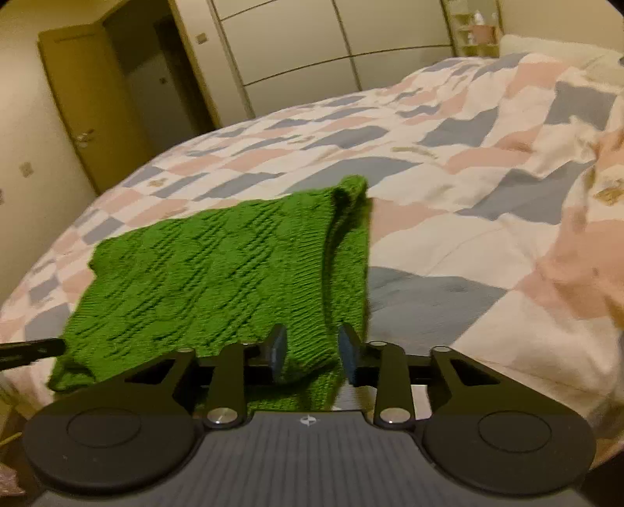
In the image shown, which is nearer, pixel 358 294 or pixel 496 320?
pixel 496 320

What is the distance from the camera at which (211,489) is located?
0.036m

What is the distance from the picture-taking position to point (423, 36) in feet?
5.189

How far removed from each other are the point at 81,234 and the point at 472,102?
3.817 feet

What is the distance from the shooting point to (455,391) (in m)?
0.063

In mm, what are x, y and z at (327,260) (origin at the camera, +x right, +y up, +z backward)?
(14, 3, -246)

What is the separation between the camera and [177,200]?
0.647 m

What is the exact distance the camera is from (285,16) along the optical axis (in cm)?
158.8

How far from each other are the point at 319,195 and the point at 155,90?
3.867m

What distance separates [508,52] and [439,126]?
1.049m

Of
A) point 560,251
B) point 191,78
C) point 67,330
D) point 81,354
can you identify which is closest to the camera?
point 560,251

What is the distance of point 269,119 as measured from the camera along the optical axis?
3.767 ft

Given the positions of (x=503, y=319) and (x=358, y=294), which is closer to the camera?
(x=503, y=319)

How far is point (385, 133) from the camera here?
0.590 m

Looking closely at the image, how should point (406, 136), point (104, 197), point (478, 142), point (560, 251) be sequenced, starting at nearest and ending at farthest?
1. point (560, 251)
2. point (478, 142)
3. point (406, 136)
4. point (104, 197)

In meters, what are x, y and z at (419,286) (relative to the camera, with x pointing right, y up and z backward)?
(0.082, -0.016, -0.210)

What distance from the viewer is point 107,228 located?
693mm

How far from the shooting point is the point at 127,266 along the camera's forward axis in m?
0.346

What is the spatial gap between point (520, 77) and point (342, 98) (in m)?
0.844

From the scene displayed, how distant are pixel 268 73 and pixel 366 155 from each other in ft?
6.512

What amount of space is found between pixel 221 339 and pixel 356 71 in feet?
7.456

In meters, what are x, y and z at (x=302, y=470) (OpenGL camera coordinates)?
(-0.001, -0.036, -0.042)

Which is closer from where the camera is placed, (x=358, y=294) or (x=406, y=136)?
(x=358, y=294)
